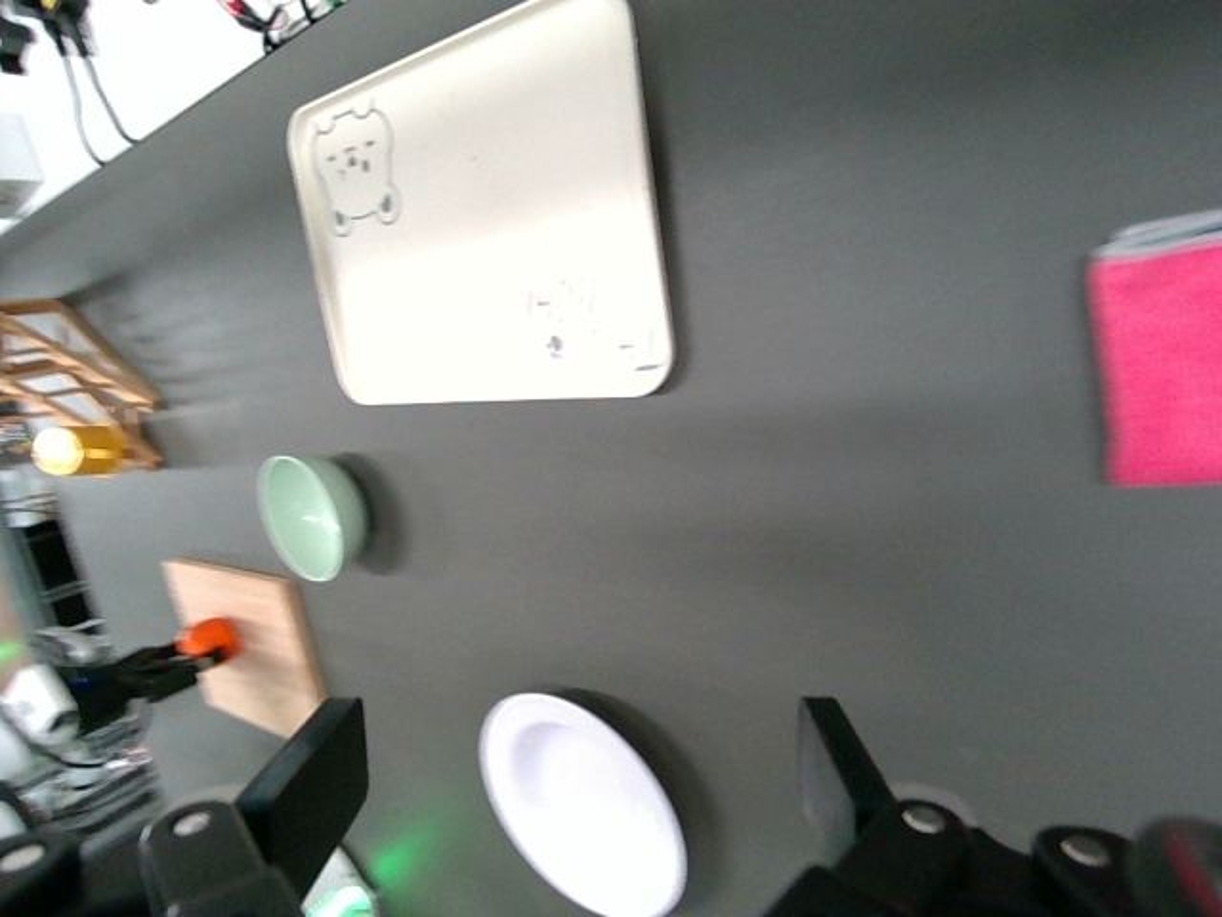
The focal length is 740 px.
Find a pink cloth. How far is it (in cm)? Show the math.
Pixel: (1156, 304)
Endpoints: (1155, 253), (1155, 484)
Apparent span = 484 - 253 = 231 px
Physical span: about 10.8 cm
Distance from the camera = focal length * physical span / apparent span = 740 * 10.8 / 231 = 34.6 cm
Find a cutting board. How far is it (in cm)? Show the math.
Pixel: (270, 686)
Endpoints: (227, 568), (279, 734)
Apparent span = sqrt((279 - 227)^2 + (734 - 568)^2) = 174 px
Physical span: about 25.2 cm
Distance from the camera = focal length * physical span / apparent span = 740 * 25.2 / 174 = 107.2 cm
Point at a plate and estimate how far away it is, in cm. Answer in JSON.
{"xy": [583, 807], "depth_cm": 68.0}
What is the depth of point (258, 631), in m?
0.987
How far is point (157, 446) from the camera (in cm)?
104.6
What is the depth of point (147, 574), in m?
1.208
